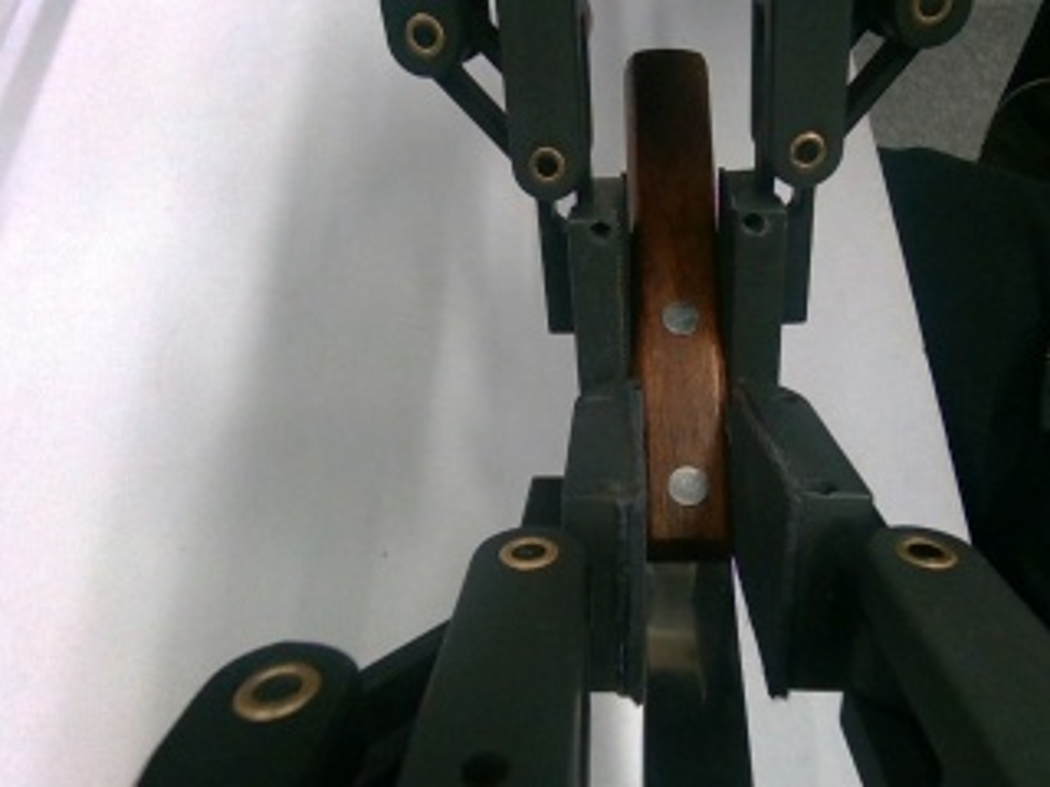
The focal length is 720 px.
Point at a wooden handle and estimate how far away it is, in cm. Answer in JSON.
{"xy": [680, 368], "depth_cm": 9.1}
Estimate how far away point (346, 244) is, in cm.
18.3
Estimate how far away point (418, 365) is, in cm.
17.1
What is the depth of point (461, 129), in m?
0.198
